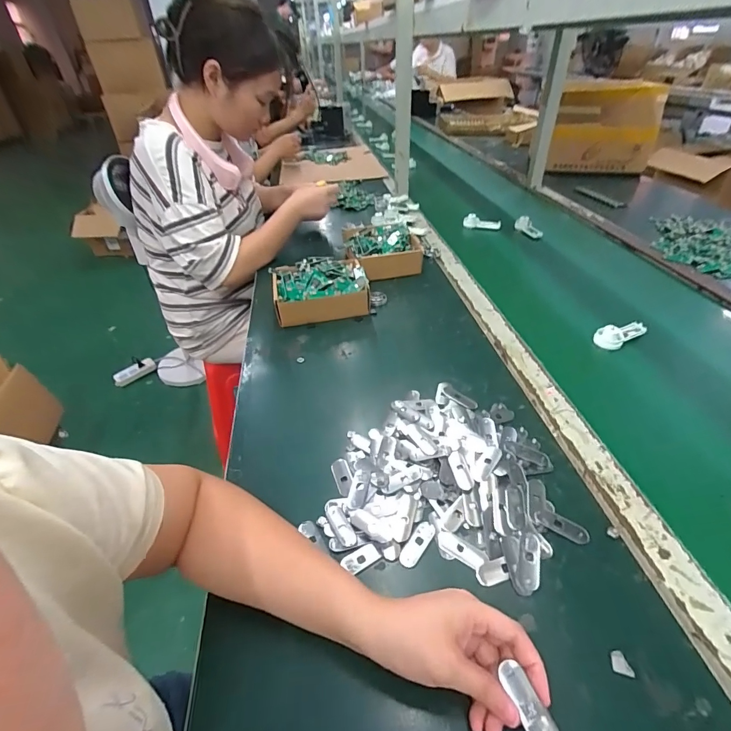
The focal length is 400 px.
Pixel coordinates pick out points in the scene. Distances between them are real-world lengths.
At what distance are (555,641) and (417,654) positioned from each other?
13.1 centimetres

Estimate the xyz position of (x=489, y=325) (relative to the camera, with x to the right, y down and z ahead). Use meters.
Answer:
(0.209, -0.068, 0.669)

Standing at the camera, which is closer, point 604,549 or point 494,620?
point 494,620

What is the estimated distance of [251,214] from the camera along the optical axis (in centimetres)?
93.1

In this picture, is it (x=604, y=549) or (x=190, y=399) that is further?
(x=190, y=399)

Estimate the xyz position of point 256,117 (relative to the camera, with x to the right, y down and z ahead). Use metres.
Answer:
(-0.218, -0.496, 0.793)

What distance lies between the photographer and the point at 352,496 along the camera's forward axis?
43.4 centimetres

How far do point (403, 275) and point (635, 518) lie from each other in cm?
56.3

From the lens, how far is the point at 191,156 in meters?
0.762

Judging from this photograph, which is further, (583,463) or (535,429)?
(535,429)

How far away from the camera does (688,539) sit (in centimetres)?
41.5

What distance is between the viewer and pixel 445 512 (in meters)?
0.411

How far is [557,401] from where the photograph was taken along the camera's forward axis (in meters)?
0.524

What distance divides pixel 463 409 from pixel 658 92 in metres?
1.274

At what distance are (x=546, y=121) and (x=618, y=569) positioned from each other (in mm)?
1208

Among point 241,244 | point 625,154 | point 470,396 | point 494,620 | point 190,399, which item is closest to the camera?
point 494,620

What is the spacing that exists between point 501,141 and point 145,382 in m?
1.836

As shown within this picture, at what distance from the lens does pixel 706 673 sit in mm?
301

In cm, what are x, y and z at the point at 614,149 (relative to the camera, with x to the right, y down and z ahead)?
(78.2, -67.9, 124.5)

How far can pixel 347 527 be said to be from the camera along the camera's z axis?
0.407 meters

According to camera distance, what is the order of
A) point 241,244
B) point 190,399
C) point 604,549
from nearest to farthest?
point 604,549
point 241,244
point 190,399

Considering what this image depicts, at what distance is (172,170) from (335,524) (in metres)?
0.697

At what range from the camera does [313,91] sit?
185.0 cm
